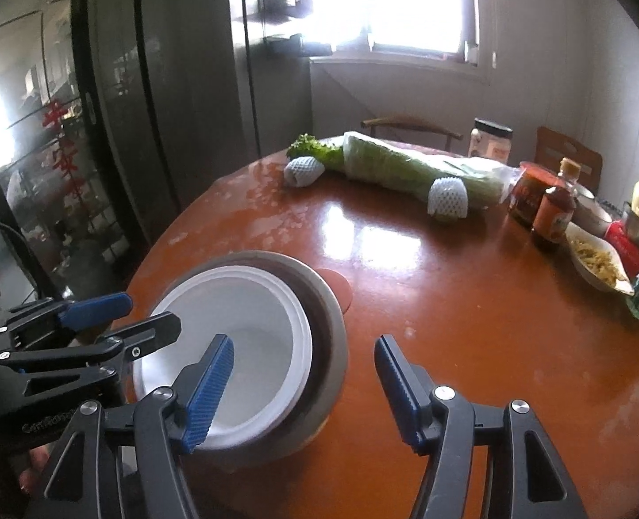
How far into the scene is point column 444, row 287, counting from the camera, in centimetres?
28.2
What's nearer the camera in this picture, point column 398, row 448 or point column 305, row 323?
point column 305, row 323
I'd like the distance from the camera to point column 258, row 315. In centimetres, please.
16.7
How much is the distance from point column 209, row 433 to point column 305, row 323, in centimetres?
7.4
